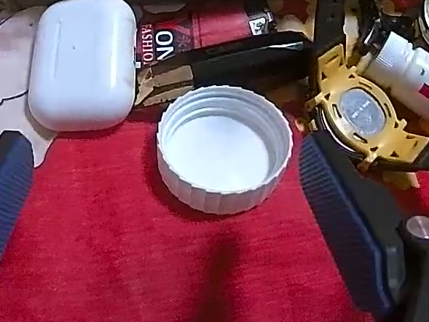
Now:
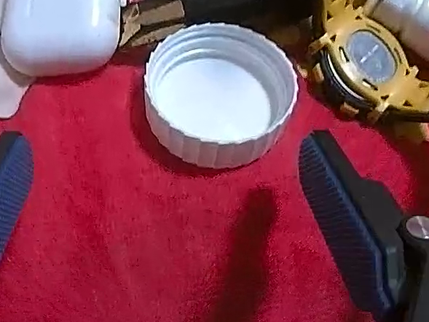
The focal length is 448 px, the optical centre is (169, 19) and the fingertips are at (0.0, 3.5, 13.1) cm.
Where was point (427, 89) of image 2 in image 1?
[413, 140]
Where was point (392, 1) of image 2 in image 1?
[383, 60]
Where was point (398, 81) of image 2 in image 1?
[386, 133]
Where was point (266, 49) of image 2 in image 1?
[266, 108]
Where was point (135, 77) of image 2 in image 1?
[148, 133]
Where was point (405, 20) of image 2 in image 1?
[394, 78]
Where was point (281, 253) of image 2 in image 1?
[277, 287]
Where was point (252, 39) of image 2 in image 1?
[253, 99]
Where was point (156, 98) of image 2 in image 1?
[167, 152]
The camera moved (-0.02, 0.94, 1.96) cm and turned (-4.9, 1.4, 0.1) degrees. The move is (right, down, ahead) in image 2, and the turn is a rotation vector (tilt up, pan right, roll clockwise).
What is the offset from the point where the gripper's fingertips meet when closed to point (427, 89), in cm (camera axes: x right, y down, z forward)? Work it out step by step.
Match in image 1: (413, 140)
Lens distortion: large, but it has little effect on this depth
With the camera's turn undone = (413, 140) rotated by (4.9, -1.4, -0.1) degrees = (395, 98)
Disparity in x = 395 - 427 = -32 px
Pixels from centre = 395 - 169 = 226 px
Depth = (focal length × move right - pixels from centre × move ahead) / disparity = (448 × (-0.02) - 226 × 1.96) / (-32) = (-8.96 - 442.96) / (-32) = -451.92 / (-32) = 14.1 cm
Right of the camera ≈ 9.3 cm
Down from the camera ≈ 2.5 cm
Offset = (right, down, depth) - fingertips = (9.3, 2.5, 14.1) - (0.0, 3.5, 13.1) = (9.3, -1.0, 1.0) cm
Between the fingers? no
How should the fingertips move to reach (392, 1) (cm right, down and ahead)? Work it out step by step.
Match in image 1: (383, 60)
Lens distortion: large, but it has little effect on this depth
With the camera's turn undone = (383, 60) rotated by (4.9, -1.4, -0.1) degrees = (369, 21)
Disparity in x = 369 - 392 = -23 px
Pixels from centre = 369 - 169 = 200 px
Depth = (focal length × move right - pixels from centre × move ahead) / disparity = (448 × (-0.02) - 200 × 1.96) / (-23) = (-8.96 - 392) / (-23) = -400.96 / (-23) = 17.4 cm
Right of the camera ≈ 9.5 cm
Down from the camera ≈ -0.7 cm
Offset = (right, down, depth) - fingertips = (9.5, -0.7, 17.4) - (0.0, 3.5, 13.1) = (9.5, -4.2, 4.3) cm
Between the fingers? no
